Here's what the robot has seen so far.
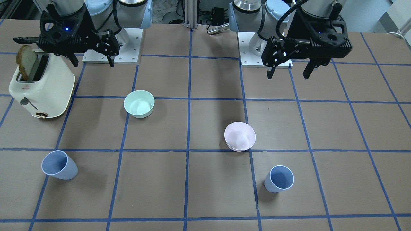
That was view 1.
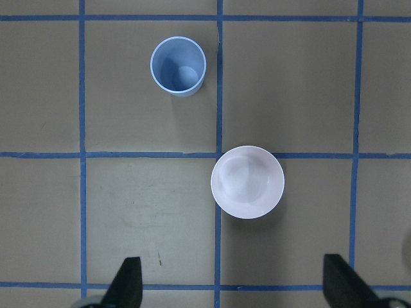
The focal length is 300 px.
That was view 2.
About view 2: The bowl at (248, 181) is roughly 121 millimetres across.
